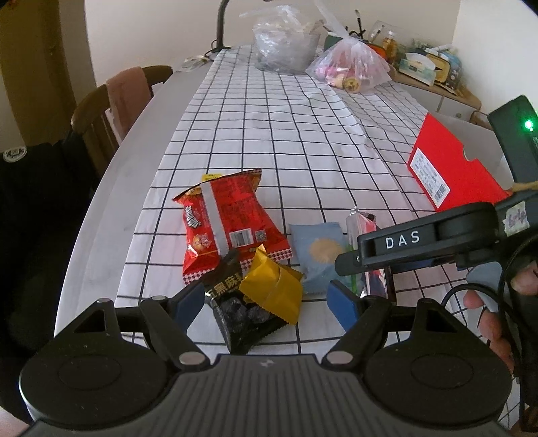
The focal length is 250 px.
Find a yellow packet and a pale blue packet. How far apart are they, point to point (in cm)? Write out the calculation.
Yellow packet: at (272, 289), depth ≈ 18.6 cm
Pale blue packet: at (319, 255), depth ≈ 22.8 cm
Difference across the image ≈ 4.9 cm
Depth difference = 22.8 - 18.6 = 4.2 cm
Total distance = sqrt(difference across the image^2 + depth difference^2) = sqrt(4.9^2 + 4.2^2) = 6.5 cm
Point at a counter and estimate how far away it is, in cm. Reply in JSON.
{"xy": [141, 188], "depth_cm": 30.1}
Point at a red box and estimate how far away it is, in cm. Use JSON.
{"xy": [447, 168], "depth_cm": 27.2}
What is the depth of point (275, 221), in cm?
27.5
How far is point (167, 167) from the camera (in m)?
0.330
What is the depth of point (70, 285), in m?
0.201
